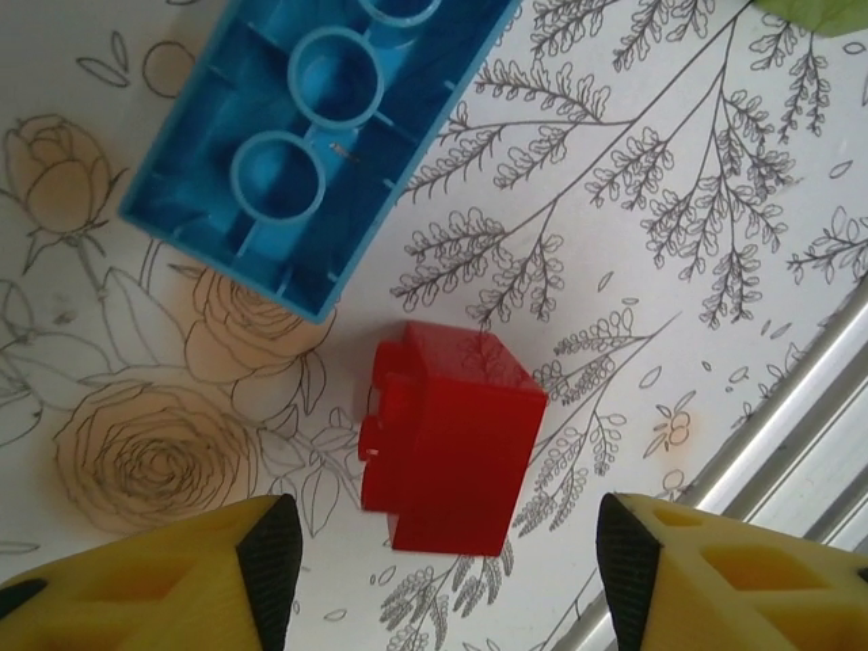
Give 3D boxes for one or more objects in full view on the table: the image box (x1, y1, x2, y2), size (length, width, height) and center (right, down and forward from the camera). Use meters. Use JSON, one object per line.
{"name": "red toy block", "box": [358, 321, 547, 556], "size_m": [0.032, 0.025, 0.031], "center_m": [0.000, 0.018, 0.098]}

